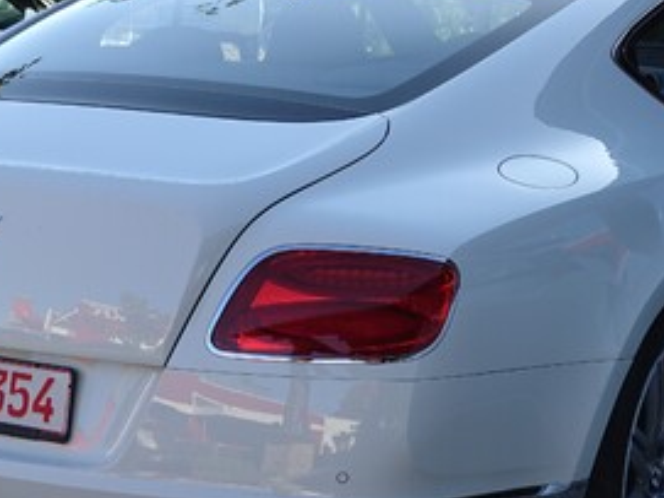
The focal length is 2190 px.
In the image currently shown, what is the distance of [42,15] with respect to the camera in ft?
18.2

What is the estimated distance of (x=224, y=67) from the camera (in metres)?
4.87

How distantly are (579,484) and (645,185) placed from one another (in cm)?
73

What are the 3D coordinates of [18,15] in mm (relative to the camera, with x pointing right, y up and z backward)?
(-1276, 947, -8967)

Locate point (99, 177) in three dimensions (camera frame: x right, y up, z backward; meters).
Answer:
(-0.45, 0.14, -4.24)

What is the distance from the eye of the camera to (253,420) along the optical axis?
4.00 meters

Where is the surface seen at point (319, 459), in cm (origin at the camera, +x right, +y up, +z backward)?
(-2, -38, -399)

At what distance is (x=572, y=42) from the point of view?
4.92 meters

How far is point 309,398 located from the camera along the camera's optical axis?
3.98m

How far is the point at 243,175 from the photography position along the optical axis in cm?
421

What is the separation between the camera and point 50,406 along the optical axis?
4147 mm

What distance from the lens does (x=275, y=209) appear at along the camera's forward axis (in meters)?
4.14

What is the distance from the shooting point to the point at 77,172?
4.26 metres
